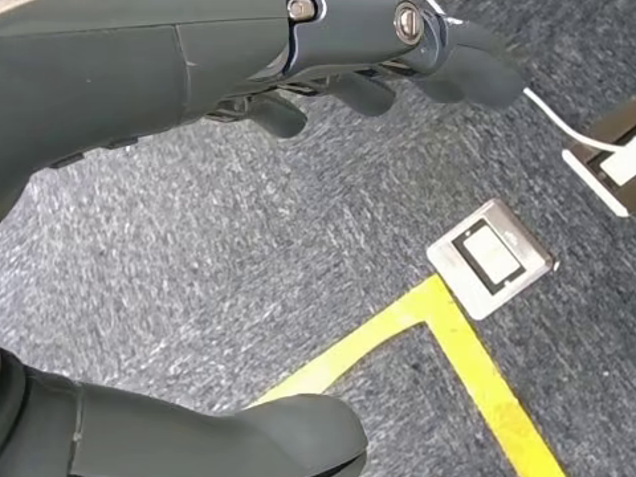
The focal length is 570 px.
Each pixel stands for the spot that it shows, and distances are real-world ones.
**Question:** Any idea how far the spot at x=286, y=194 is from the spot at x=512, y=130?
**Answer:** 34.4 cm.

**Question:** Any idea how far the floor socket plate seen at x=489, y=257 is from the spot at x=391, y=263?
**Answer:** 13.1 cm.

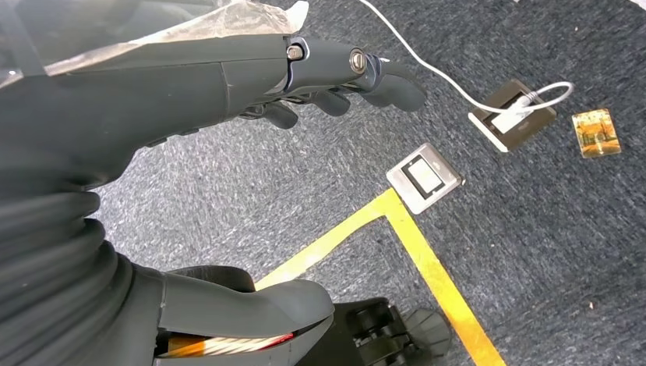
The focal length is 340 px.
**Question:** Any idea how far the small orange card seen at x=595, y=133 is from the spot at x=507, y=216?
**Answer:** 21.9 cm.

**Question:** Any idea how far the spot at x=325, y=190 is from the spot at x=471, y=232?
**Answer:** 33.5 cm.

